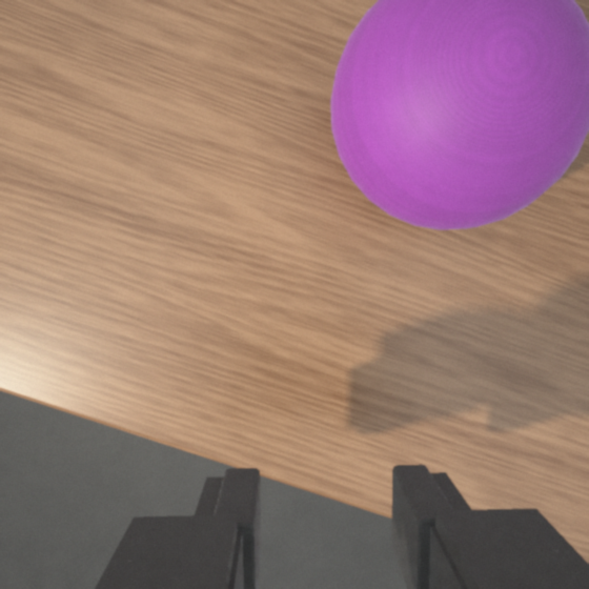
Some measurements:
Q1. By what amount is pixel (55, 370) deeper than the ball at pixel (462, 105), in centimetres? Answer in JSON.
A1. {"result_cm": 6.6}

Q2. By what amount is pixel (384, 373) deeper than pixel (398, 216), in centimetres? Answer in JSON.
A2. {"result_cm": 3.7}

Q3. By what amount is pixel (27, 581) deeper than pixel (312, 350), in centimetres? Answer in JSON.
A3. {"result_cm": 73.4}

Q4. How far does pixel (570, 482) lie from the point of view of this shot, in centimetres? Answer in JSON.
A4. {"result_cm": 17.5}

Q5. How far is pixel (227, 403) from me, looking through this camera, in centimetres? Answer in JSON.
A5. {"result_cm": 17.0}

